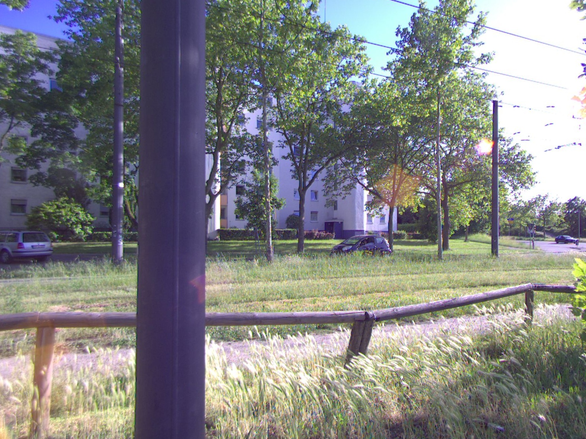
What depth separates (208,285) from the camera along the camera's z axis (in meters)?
9.24

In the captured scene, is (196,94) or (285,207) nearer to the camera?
(196,94)

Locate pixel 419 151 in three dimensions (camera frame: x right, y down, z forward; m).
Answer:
(9.82, -5.05, 29.56)

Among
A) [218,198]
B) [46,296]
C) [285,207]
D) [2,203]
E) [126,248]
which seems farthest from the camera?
[285,207]

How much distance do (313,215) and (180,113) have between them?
2025 inches

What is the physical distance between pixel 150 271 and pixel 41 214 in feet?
92.2

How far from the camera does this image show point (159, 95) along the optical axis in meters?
1.87

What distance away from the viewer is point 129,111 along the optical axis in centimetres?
194

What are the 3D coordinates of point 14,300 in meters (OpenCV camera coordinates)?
(-4.71, 1.34, 6.99)

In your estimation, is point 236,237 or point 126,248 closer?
point 126,248

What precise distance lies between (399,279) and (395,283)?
1.38 ft

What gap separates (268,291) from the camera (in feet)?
27.3

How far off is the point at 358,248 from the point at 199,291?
35.0ft

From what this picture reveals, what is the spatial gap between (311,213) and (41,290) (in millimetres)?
45099

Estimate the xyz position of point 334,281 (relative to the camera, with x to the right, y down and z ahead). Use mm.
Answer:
(1004, 1460, 9344)

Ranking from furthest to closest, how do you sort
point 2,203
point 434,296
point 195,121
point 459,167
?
point 2,203, point 459,167, point 434,296, point 195,121

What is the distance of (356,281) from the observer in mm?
9688

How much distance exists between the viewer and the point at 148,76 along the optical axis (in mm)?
1842

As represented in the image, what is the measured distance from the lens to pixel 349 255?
658 inches

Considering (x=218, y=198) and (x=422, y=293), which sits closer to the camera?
(x=422, y=293)

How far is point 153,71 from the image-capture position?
1883mm

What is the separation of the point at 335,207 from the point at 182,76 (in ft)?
172

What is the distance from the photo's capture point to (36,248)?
1892cm
